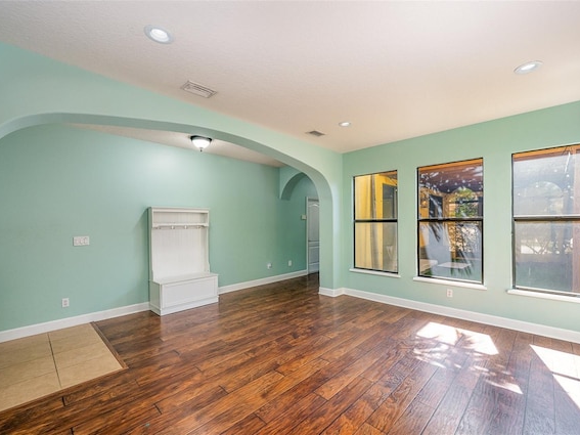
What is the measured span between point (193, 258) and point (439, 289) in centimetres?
412

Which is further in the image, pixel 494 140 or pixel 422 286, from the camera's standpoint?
pixel 422 286

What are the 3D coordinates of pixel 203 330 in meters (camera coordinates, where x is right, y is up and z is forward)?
(-1.12, -1.47, 3.60)

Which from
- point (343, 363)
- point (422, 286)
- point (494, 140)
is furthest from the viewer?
point (422, 286)

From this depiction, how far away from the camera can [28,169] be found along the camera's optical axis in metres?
3.61

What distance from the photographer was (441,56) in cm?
215

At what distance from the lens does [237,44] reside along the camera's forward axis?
2.05 metres

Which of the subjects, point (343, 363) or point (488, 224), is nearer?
point (343, 363)

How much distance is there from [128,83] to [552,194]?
478cm

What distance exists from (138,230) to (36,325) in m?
1.68

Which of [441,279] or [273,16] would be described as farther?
[441,279]

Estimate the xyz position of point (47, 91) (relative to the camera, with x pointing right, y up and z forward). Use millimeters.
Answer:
(-1947, 1012, 2273)

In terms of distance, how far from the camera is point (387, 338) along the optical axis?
3.19 metres

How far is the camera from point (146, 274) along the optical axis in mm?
4565

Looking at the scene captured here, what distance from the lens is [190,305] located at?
14.8 ft

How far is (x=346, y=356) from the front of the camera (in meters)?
2.79

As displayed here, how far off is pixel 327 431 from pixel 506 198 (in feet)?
11.2

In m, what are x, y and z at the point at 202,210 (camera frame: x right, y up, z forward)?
(-1.60, 0.13, 5.06)

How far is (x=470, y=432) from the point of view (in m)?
1.75

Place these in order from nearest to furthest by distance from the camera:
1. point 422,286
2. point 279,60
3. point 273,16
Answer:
point 273,16, point 279,60, point 422,286

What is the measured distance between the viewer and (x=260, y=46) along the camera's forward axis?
2.07 meters

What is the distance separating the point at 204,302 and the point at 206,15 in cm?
408

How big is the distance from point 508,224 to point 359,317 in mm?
2289
